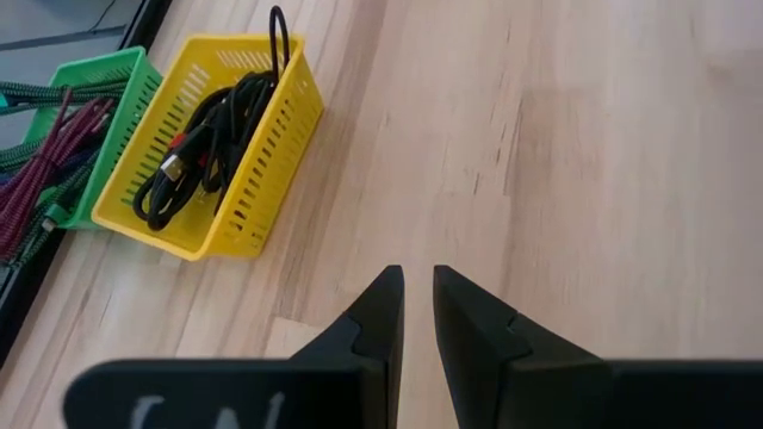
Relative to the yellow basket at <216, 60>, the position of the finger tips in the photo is lower.
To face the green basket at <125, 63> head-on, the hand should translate 22.7 centimetres left and 6.8 centimetres up.
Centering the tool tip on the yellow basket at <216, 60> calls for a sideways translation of 13.9 centimetres left.
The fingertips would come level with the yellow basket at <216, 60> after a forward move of 21.9 centimetres.
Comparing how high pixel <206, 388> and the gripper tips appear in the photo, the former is lower.
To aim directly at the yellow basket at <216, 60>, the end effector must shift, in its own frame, up.
